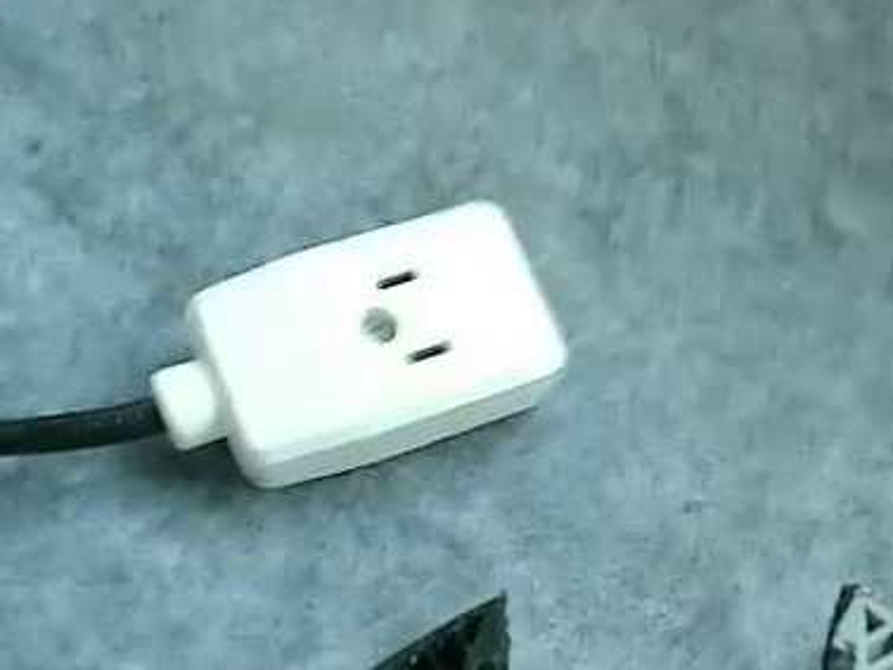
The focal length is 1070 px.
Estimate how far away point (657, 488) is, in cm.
17.8
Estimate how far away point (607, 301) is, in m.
0.19
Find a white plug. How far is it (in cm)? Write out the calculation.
Location: (375, 344)
Edge pixels: (165, 414), (538, 290)
Size in pixels = √((538 − 165)² + (414 − 290)²) = 393 px
Actual size ≈ 5.7 cm
Depth = focal length × actual size ÷ size in pixels = 1070 × 5.7 ÷ 393 = 15.5 cm
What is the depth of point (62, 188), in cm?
17.0
